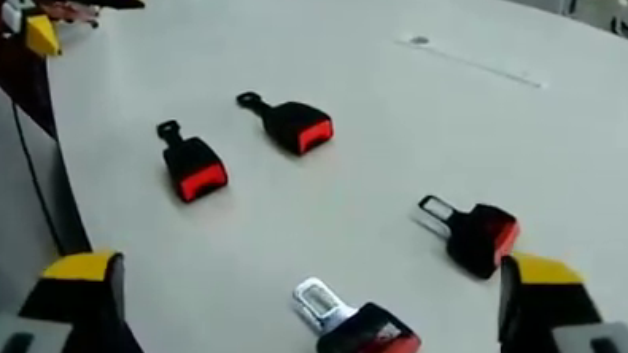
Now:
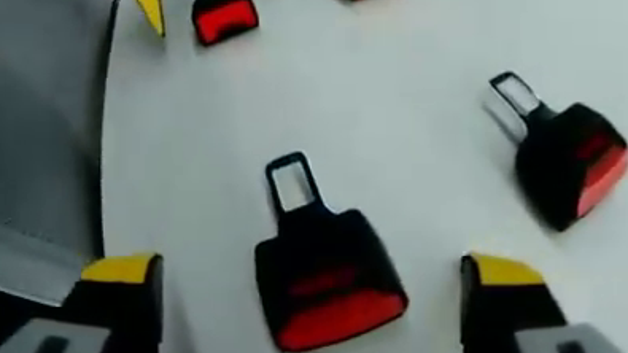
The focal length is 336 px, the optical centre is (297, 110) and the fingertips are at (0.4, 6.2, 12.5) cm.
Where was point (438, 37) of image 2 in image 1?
[369, 176]
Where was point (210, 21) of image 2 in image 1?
[190, 183]
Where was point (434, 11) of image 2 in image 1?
[360, 156]
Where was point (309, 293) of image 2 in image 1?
[369, 351]
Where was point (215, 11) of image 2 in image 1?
[193, 175]
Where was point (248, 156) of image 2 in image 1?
[265, 288]
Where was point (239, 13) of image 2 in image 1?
[212, 174]
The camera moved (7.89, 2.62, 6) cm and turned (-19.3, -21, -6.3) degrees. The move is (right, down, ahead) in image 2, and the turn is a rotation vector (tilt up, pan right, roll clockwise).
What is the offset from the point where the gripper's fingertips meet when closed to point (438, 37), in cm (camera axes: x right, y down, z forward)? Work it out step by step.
Match in image 1: (369, 176)
Lens distortion: too large to triangulate
Depth by eye ≈ 21.0 cm
Right of the camera ≈ 9.6 cm
Down from the camera ≈ -5.0 cm
Offset = (right, down, depth) - fingertips = (9.6, -5.0, 21.0) - (0.4, 6.2, 12.5) = (9.2, -11.2, 8.5) cm
Would closing now pinch that exact spot? no
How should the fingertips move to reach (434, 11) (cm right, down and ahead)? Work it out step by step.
Match in image 1: (360, 156)
Lens distortion: too large to triangulate
Depth by eye ≈ 22.9 cm
Right of the camera ≈ 10.3 cm
Down from the camera ≈ -7.4 cm
Offset = (right, down, depth) - fingertips = (10.3, -7.4, 22.9) - (0.4, 6.2, 12.5) = (9.9, -13.6, 10.4) cm
Would closing now pinch that exact spot? no
